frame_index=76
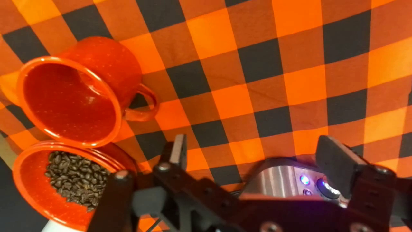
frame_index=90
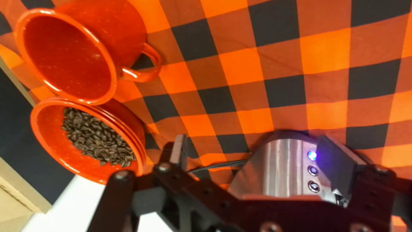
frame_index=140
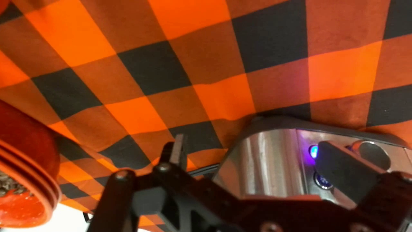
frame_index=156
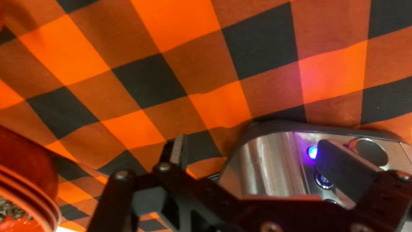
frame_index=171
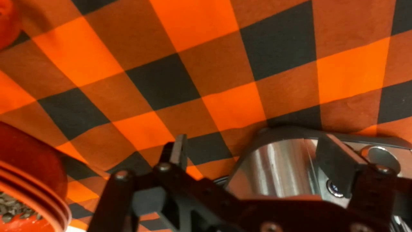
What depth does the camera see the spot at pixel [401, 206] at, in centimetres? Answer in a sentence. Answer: From where the picture was taken, the spot at pixel [401, 206] is about 11.5cm away.
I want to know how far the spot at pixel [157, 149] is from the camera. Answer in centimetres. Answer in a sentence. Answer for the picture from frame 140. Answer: The camera is separated from the spot at pixel [157, 149] by 22.7cm.
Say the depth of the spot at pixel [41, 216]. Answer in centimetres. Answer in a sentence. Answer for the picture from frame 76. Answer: The distance between the lens and the spot at pixel [41, 216] is 77.7cm.
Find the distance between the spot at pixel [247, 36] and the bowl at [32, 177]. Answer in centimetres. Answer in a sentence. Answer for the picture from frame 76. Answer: distance from the spot at pixel [247, 36] to the bowl at [32, 177] is roughly 33.6cm
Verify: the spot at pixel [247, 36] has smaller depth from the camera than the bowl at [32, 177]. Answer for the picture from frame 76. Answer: Yes
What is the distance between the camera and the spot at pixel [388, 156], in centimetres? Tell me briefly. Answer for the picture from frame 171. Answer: The spot at pixel [388, 156] sits 16.7cm from the camera.
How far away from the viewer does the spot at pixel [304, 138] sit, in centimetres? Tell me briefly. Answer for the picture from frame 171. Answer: The spot at pixel [304, 138] sits 16.8cm from the camera.
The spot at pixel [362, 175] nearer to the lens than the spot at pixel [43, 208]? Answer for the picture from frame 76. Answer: Yes
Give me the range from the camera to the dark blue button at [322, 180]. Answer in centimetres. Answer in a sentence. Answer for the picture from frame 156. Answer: The photo places the dark blue button at [322, 180] at a depth of 15.8cm.
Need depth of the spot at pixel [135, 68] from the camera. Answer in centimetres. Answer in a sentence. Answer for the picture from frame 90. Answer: From the lens, the spot at pixel [135, 68] is about 28.9cm away.
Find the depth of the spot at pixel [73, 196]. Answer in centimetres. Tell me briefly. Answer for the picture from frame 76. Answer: The spot at pixel [73, 196] sits 34.6cm from the camera.
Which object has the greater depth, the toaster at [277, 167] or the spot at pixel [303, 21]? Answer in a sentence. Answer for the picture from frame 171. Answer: Depth comparison of the toaster at [277, 167] and the spot at pixel [303, 21]: the farther is the toaster at [277, 167].
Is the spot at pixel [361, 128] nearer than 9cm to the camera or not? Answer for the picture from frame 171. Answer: No
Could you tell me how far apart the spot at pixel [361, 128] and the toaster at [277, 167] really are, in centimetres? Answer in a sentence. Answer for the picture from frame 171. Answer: The spot at pixel [361, 128] and the toaster at [277, 167] sit about 7.5cm from each other.
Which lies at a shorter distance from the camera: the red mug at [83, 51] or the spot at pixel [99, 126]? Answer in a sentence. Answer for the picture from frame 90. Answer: Measured from the camera, the closer of the red mug at [83, 51] and the spot at pixel [99, 126] is the red mug at [83, 51].
